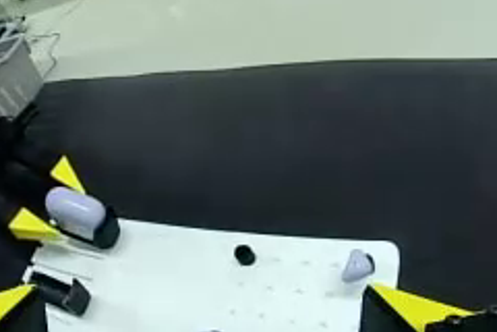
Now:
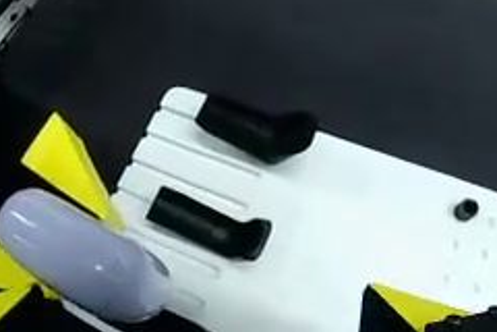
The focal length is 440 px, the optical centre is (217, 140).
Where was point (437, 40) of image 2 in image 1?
[252, 127]
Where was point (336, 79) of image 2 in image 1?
[168, 181]
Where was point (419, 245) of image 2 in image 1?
[216, 290]
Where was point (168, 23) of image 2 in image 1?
hidden
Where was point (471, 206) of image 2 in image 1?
[255, 250]
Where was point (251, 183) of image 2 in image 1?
[103, 265]
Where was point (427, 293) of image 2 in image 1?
[223, 327]
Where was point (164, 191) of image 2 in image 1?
[41, 275]
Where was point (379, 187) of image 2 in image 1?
[187, 252]
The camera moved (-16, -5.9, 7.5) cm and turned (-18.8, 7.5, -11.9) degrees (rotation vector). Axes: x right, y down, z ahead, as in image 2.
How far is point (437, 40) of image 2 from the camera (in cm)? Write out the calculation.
Same point in image 1: (252, 127)
Lens distortion: too large to triangulate
Depth ≈ 27.8 cm
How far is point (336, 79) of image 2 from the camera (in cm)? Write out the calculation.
Same point in image 1: (168, 181)
Lens distortion: small
Corrected for the turn = (168, 181) rotated by (18.8, -7.5, 11.9) degrees = (114, 17)
Parallax in x = 114 − 336 = -222 px
Pixels from centre = 114 − 217 = -103 px
Depth = (focal length × move right − pixels from centre × move ahead) / parallax = (440 × (-16) − (-103) × 7.5) / (-222) = (-7040 − (-772.5)) / (-222) = -6267.5 / (-222) = 28.2 cm
